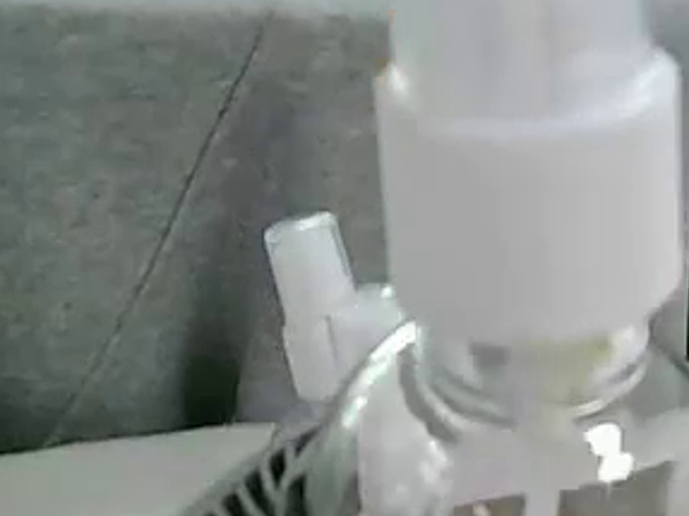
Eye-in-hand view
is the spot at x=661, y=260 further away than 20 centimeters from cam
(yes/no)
no
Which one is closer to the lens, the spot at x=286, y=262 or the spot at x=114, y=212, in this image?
spot at x=286, y=262
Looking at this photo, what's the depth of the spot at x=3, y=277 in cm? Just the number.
43.3
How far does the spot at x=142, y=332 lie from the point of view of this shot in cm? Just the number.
44.2
